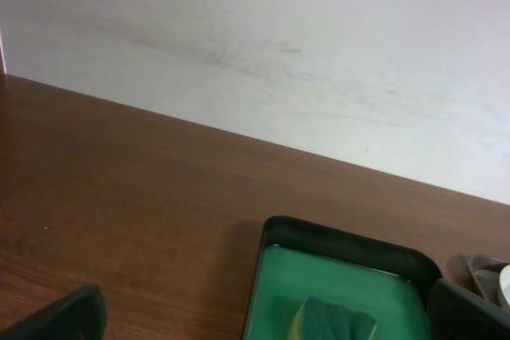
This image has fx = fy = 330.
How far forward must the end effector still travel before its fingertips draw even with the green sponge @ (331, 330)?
approx. 11.1 centimetres
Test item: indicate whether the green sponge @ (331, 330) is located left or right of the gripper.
right
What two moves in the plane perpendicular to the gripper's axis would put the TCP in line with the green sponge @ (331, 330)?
right 4.9 centimetres; down 14.5 centimetres
